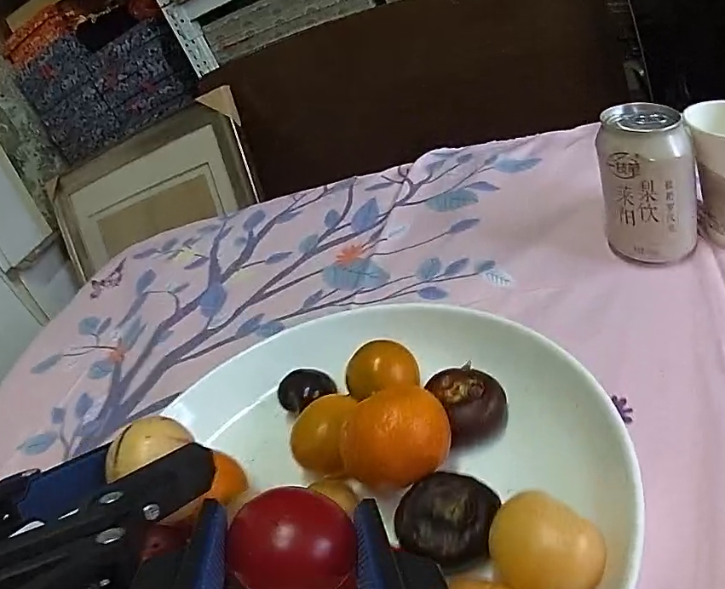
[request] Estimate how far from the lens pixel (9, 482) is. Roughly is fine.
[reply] 16 cm.
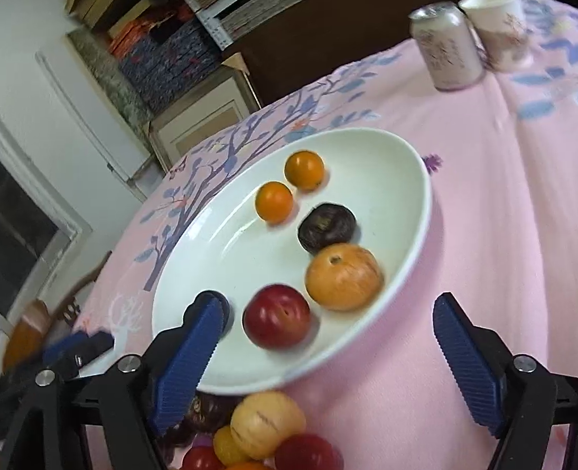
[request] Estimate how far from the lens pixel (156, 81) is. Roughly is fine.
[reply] 139 cm.
